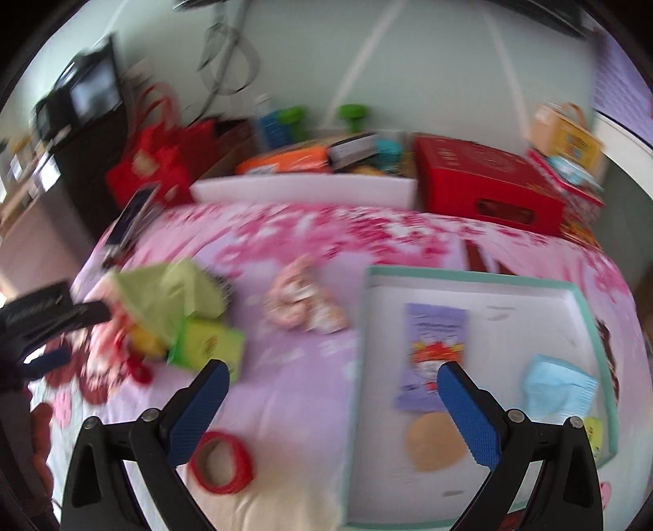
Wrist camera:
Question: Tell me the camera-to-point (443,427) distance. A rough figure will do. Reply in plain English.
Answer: The camera is 6 inches from point (443,427).

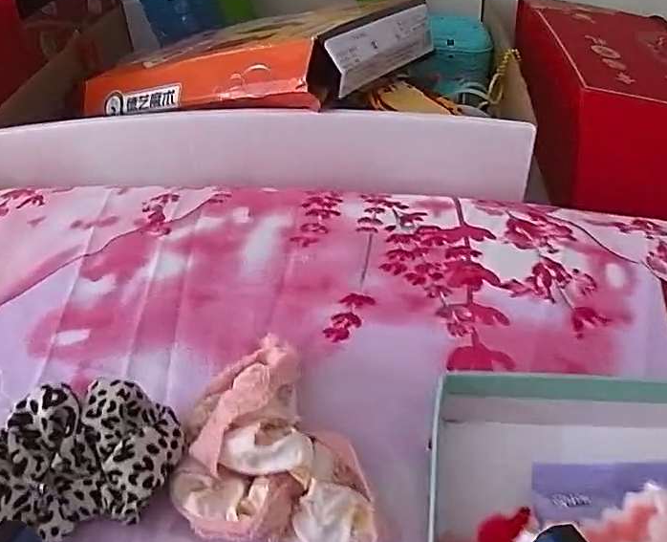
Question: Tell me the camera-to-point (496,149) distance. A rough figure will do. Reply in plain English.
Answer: The camera is 14 inches from point (496,149).

